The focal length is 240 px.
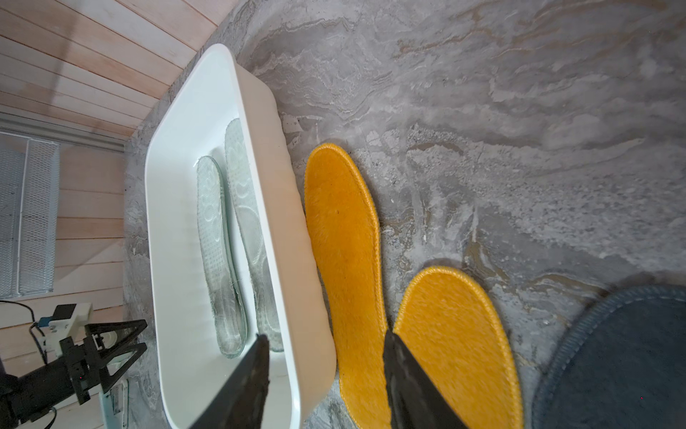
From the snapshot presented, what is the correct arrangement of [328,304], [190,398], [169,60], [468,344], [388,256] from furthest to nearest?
[169,60], [190,398], [328,304], [388,256], [468,344]

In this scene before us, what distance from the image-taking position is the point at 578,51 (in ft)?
0.447

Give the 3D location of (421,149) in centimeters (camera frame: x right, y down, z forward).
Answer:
(7.2, -4.5, 18.6)

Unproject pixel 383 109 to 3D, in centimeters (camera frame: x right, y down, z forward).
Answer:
(4.7, -8.3, 20.8)

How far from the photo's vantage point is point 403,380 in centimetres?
7.2

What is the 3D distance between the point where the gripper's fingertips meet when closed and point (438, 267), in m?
0.111

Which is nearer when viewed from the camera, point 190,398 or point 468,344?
point 468,344

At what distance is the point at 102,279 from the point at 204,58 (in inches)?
28.43

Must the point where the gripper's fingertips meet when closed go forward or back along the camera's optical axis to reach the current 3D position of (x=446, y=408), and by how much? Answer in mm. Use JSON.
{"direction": "back", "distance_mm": 35}

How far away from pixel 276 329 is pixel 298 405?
10.9 cm

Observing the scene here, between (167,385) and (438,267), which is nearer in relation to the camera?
(438,267)

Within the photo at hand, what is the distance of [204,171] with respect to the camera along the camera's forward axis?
0.366 metres

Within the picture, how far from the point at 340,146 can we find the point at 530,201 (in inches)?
5.99

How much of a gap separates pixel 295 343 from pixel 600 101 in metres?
0.227

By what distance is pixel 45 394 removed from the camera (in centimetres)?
32.8

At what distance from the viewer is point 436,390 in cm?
6.6

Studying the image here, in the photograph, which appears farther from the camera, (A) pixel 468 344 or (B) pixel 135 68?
(B) pixel 135 68

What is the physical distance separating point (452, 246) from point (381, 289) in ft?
0.205

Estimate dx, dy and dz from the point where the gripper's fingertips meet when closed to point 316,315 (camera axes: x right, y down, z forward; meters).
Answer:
(-0.012, 0.032, 0.111)

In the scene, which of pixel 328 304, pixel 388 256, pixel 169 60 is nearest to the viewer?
pixel 388 256

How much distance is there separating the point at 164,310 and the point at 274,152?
254mm

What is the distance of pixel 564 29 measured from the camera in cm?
14.0

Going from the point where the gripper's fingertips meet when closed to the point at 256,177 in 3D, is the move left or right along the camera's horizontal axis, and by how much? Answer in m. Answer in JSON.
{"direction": "left", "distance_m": 0.059}

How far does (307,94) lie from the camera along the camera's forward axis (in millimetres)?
264

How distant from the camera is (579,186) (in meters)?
0.133

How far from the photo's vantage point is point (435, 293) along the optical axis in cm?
17.1

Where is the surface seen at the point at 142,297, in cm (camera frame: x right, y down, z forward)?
(-44.2, 19.0, 56.7)
